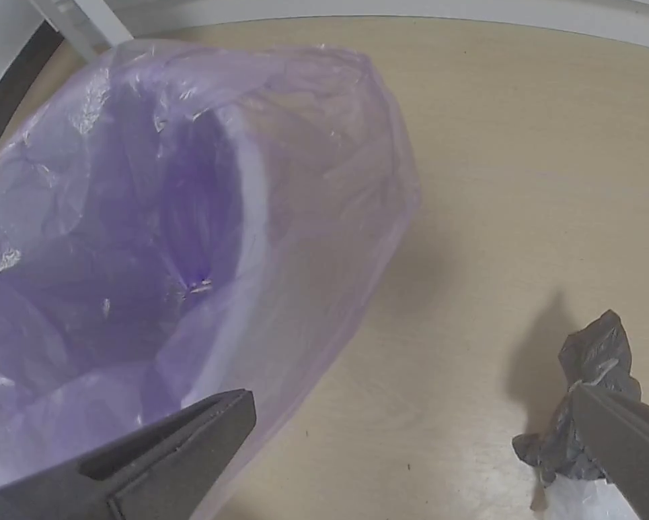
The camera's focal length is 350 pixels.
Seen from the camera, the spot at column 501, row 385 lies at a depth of 11.2 inches.
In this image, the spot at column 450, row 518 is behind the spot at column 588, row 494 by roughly 3.9 inches.
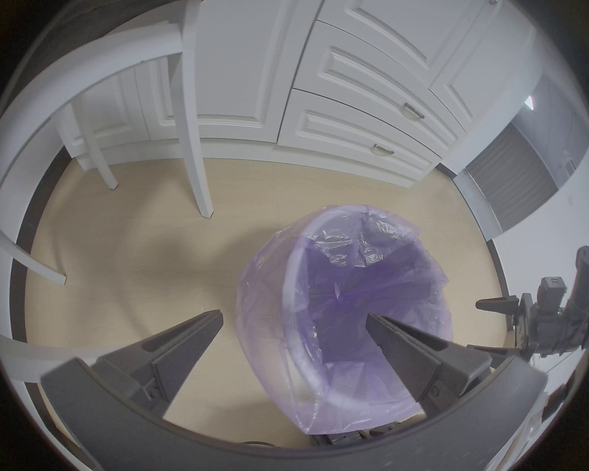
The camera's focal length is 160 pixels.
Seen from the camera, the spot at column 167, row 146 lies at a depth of 14.9 inches.
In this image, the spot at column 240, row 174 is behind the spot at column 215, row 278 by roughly 6.0 inches.
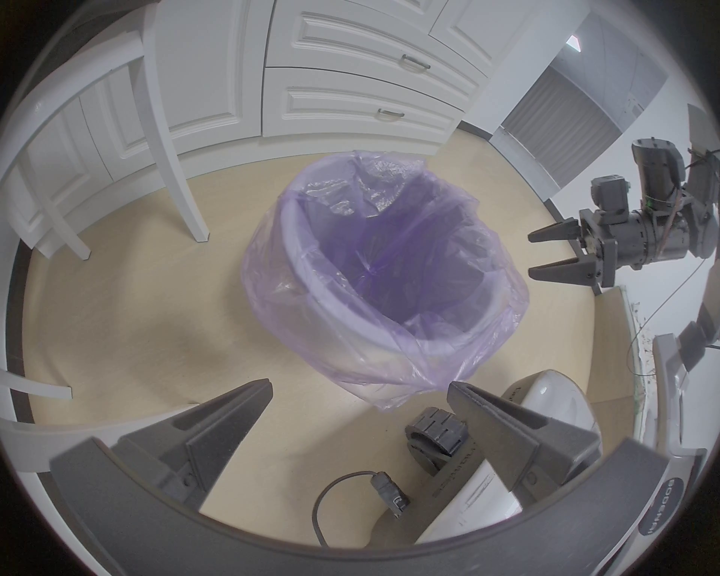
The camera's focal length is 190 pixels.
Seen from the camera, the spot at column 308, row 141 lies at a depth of 19.1 inches.
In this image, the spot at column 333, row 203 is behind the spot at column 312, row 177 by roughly 1.1 inches.
